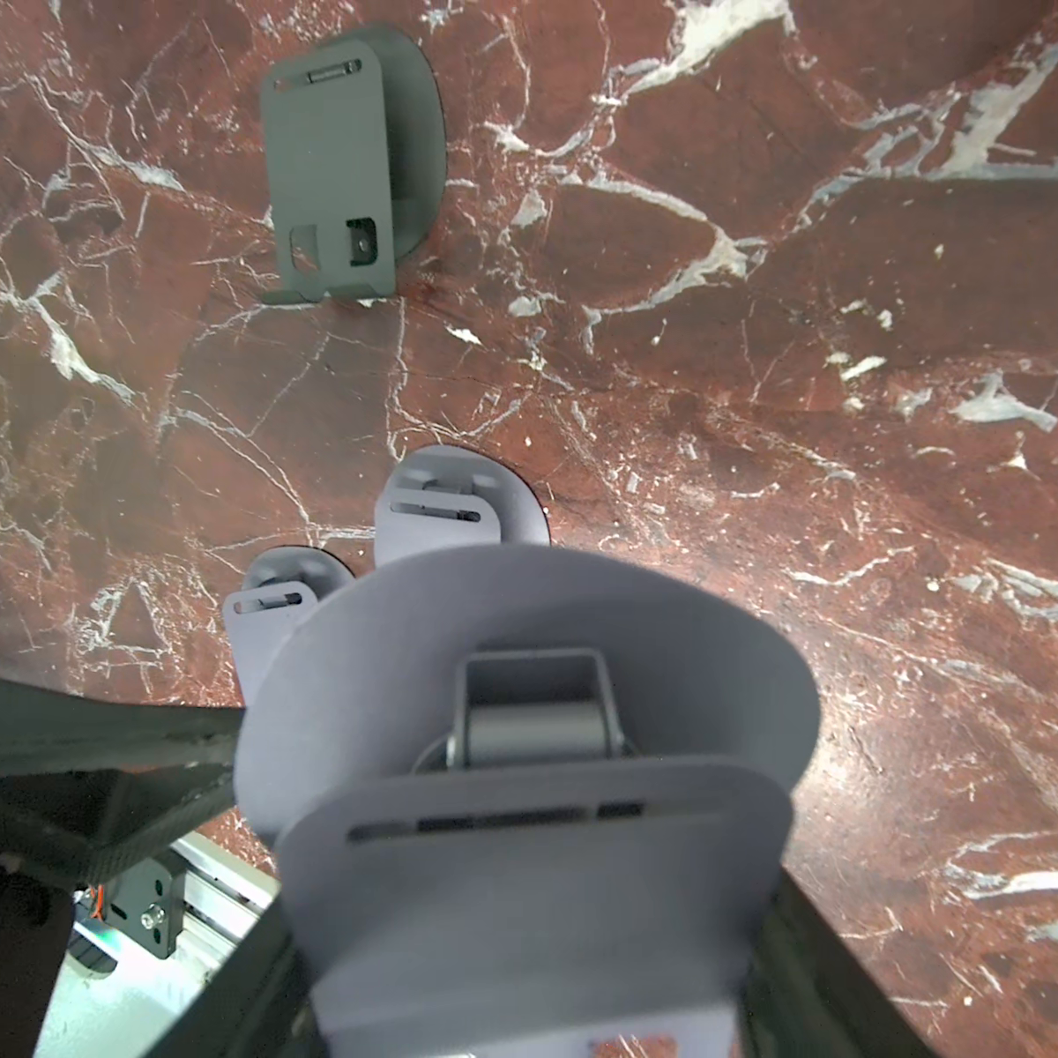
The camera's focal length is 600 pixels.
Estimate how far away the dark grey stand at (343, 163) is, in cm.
24.1
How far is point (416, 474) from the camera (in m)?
0.257
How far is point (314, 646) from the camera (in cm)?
7.6
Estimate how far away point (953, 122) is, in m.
0.171
